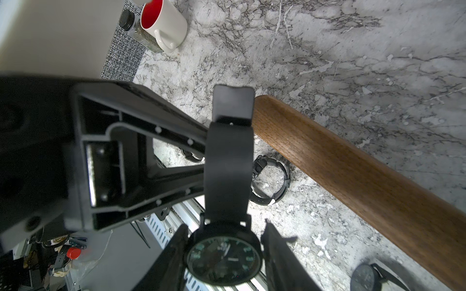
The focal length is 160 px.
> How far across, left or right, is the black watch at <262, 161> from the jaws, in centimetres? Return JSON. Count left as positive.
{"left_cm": -5.3}
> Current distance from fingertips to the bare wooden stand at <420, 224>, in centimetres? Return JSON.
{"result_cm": 16.2}
